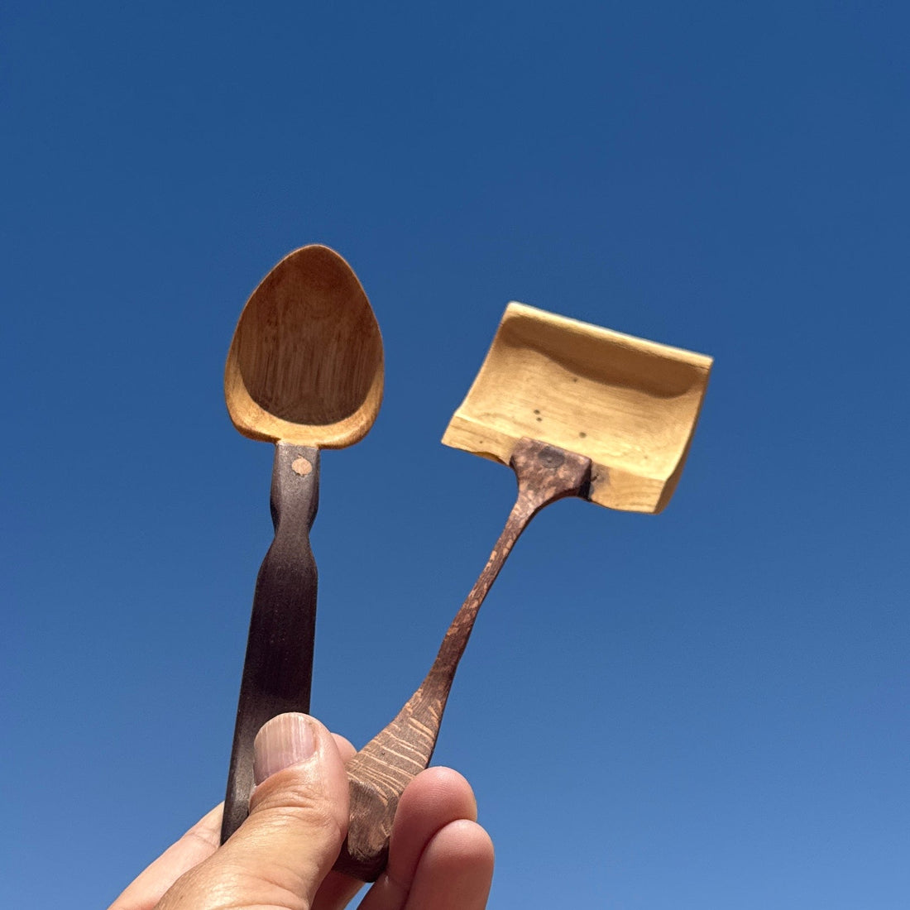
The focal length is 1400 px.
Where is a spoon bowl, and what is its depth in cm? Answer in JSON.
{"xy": [307, 356], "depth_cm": 32.2}
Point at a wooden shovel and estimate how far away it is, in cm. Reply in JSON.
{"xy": [554, 453], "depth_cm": 31.6}
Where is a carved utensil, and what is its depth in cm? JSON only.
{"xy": [299, 413], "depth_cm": 31.7}
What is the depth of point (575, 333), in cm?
33.7
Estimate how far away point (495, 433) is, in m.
0.323
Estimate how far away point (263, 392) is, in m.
0.317
